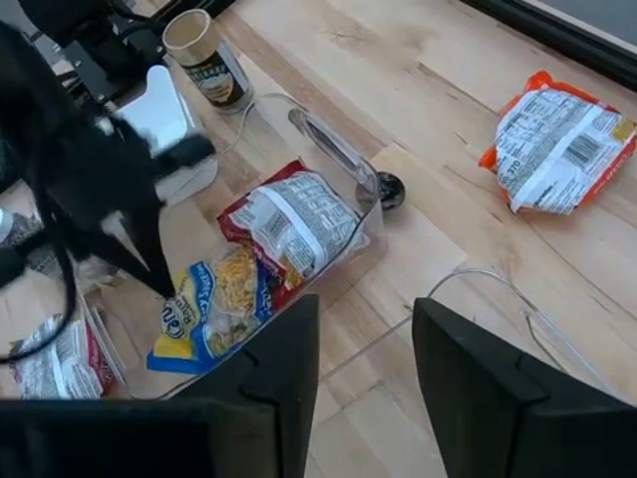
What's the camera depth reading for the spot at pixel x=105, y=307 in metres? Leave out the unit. 0.494
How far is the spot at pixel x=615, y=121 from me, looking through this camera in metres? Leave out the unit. 0.364
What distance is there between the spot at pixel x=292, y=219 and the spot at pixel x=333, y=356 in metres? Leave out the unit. 0.130
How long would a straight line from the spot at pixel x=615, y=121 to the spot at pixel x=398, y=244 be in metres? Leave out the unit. 0.216
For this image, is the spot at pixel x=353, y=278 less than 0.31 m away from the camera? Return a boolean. false
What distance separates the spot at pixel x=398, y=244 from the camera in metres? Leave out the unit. 0.416
